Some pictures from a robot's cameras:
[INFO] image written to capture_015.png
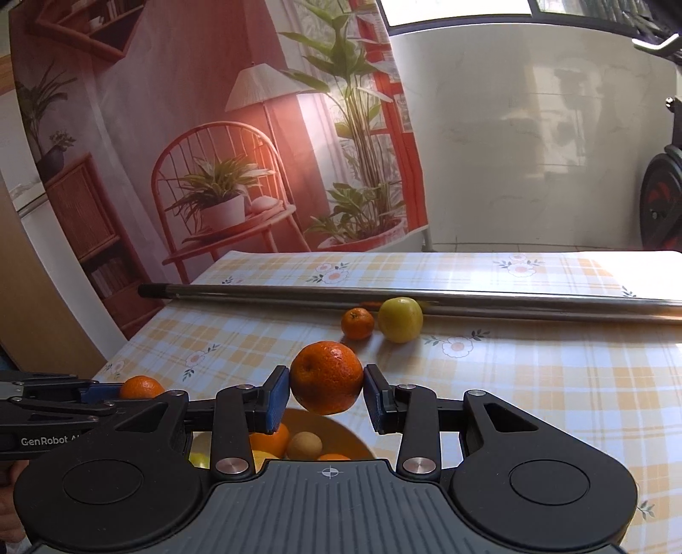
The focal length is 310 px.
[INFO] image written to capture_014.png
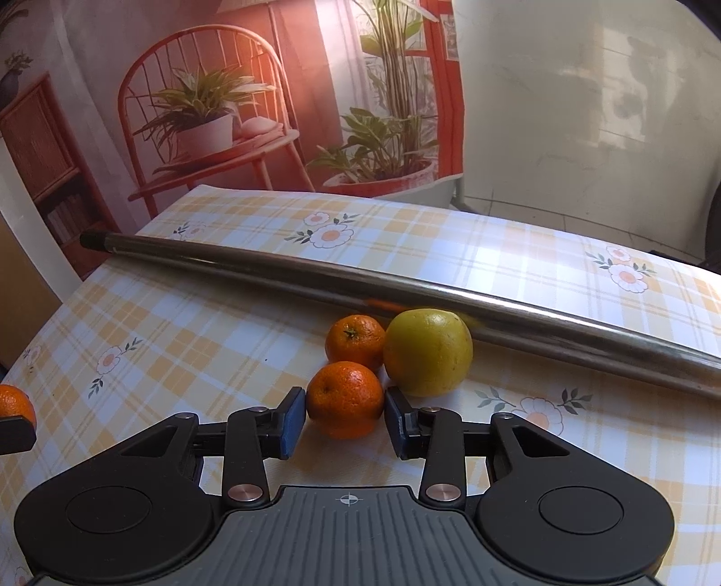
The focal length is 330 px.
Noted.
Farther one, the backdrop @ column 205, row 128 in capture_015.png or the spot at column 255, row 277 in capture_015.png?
the backdrop @ column 205, row 128 in capture_015.png

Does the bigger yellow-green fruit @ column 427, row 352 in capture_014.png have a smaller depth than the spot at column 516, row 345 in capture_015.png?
yep

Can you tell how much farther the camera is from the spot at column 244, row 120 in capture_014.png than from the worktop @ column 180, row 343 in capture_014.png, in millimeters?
438 millimeters

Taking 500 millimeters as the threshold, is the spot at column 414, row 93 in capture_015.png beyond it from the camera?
yep

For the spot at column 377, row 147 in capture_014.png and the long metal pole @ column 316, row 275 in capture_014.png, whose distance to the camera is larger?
the spot at column 377, row 147 in capture_014.png

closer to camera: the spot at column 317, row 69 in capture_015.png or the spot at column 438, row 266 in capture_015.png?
the spot at column 438, row 266 in capture_015.png

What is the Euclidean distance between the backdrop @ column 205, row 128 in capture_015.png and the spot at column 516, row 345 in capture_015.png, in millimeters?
925 millimeters

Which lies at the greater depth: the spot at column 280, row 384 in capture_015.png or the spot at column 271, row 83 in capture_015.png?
the spot at column 271, row 83 in capture_015.png

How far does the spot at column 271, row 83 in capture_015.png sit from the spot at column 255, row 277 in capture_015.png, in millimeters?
651 millimeters

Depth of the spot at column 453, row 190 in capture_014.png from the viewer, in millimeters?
1029 millimeters

